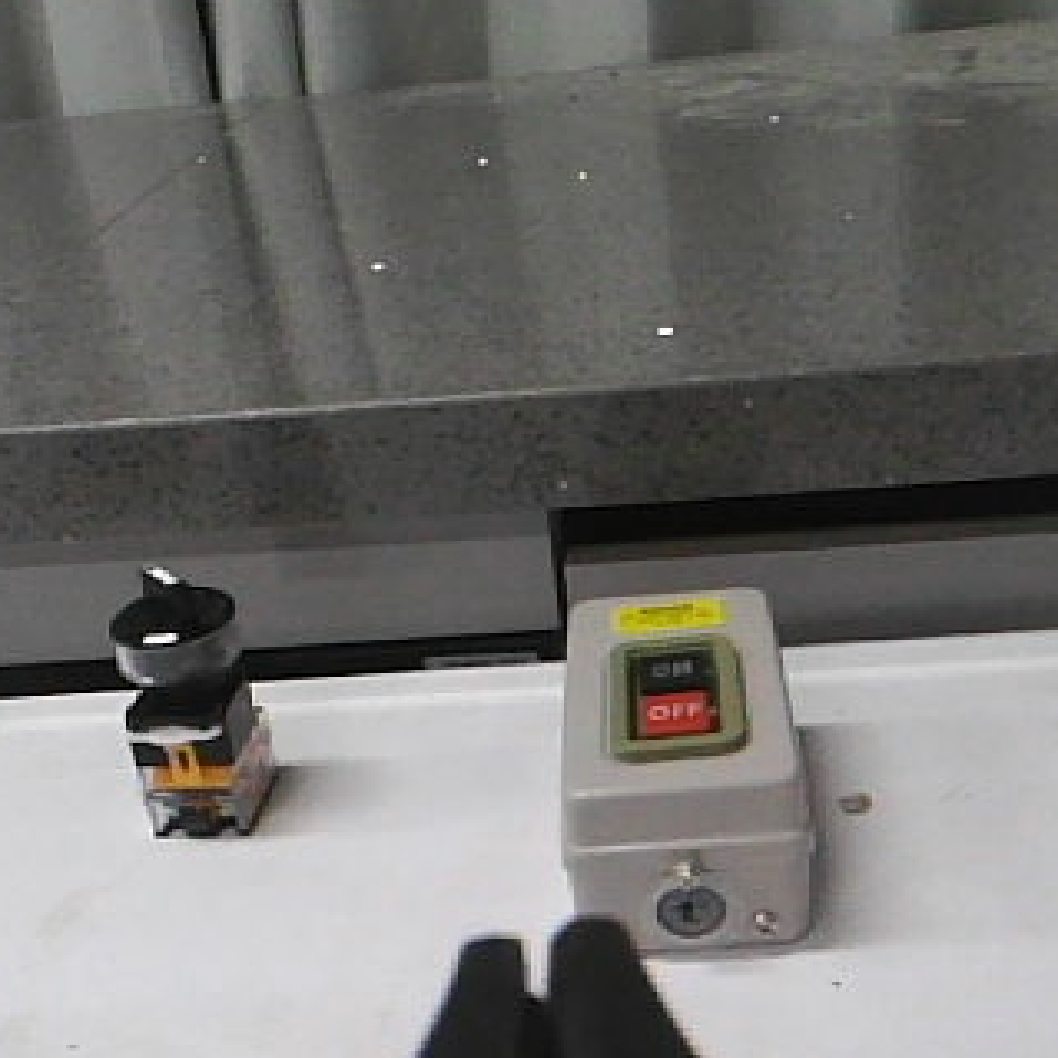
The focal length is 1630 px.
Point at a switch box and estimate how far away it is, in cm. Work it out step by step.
Pixel: (684, 771)
Opposite edges: (561, 780), (799, 764)
Apparent span = √((799 − 561)² + (780 − 764)²) = 239 px
True span ≈ 5.5 cm
Distance from the camera = focal length × true span / apparent span = 1630 × 5.5 / 239 = 37.5 cm
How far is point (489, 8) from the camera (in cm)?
108.4
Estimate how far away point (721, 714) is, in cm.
39.3
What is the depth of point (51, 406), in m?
0.524
